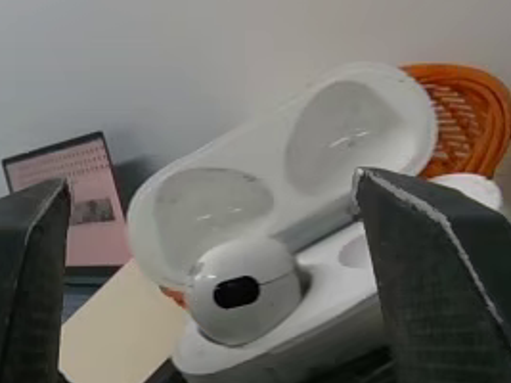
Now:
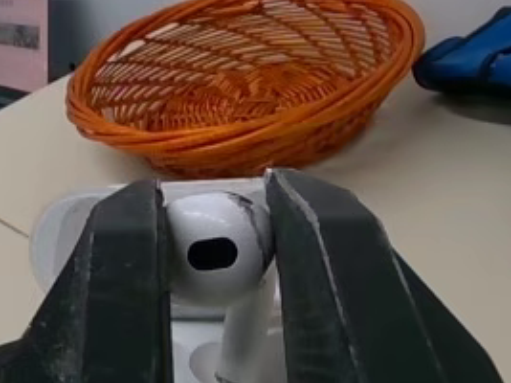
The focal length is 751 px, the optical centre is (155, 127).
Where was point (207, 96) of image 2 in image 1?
hidden
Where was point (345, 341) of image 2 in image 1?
on the gripper
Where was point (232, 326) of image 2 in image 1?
on the gripper
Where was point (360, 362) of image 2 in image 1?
on the gripper
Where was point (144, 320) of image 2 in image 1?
on the gripper
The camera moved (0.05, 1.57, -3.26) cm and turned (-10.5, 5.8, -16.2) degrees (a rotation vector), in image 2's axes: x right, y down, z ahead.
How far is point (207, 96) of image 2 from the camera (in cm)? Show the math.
Same point in image 1: hidden, so can't triangulate
Depth by eye ≈ 64.8 cm
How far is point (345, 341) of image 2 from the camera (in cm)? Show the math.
Same point in image 1: it moves with the camera, so can't triangulate
Depth by eye ≈ 6.6 cm
